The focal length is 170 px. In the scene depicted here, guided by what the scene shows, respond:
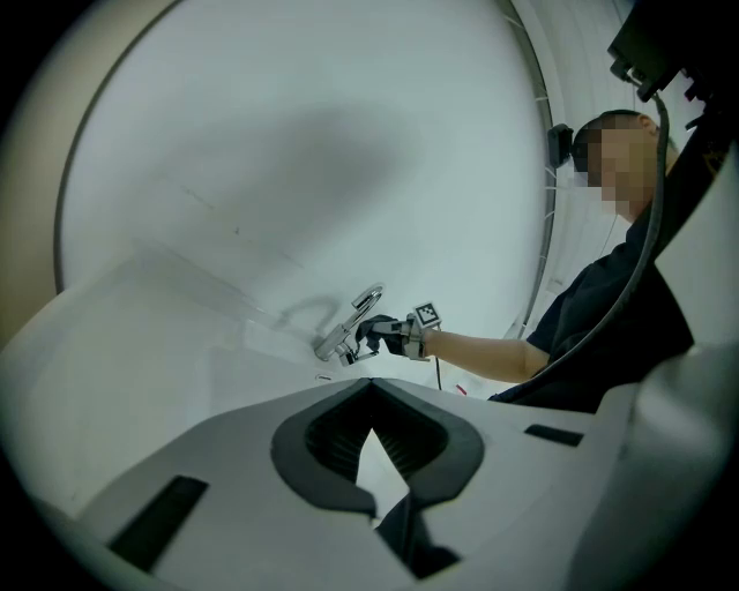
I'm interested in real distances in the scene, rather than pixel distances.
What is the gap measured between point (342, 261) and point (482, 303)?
3.274 ft

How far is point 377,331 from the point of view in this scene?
487 millimetres

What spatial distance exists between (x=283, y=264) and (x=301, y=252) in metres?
0.050

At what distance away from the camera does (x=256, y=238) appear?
31.1 cm

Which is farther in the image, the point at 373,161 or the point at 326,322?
the point at 326,322

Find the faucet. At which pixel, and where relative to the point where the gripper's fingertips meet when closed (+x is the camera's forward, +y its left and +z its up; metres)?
(350, 327), offset (0.351, 0.060, -0.035)

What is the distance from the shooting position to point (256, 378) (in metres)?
0.302

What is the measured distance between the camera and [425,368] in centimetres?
100.0

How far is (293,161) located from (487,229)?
2.687ft

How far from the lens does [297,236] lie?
35.2cm

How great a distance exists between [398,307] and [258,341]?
1.492 feet

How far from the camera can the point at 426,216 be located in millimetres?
494

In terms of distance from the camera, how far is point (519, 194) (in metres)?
0.736

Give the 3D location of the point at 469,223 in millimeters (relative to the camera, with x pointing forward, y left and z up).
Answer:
(609, -395, 283)

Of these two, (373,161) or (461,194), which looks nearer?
(373,161)

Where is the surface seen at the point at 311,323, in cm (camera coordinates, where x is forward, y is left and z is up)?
(47.1, 16.4, -8.2)

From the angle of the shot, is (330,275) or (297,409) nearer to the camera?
(297,409)

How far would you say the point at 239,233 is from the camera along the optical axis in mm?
288
